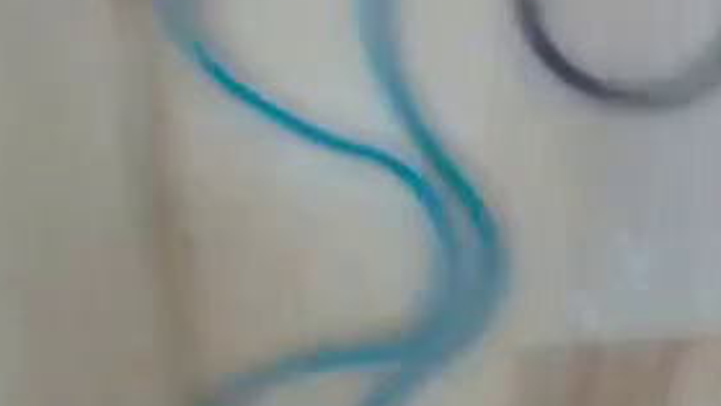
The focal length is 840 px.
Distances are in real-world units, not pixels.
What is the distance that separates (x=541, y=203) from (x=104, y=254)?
0.253 feet

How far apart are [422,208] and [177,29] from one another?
5.3 centimetres

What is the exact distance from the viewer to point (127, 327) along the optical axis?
14.2 cm

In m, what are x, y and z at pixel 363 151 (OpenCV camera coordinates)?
(0.000, -0.009, 0.150)

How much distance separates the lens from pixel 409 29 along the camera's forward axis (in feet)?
0.50

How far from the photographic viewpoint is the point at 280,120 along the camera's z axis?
0.486 feet

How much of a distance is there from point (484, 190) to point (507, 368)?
32mm

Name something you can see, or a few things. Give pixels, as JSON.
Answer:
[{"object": "blue band", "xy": [414, 171]}]

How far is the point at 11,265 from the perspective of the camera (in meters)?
0.14

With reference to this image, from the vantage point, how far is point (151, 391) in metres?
0.14

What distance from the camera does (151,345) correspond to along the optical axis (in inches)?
5.62

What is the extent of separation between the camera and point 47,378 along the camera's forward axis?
140 millimetres

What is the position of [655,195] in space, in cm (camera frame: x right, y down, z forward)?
(5.1, -0.1, 15.7)

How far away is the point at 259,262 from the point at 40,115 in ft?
0.15

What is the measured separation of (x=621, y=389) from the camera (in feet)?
0.51
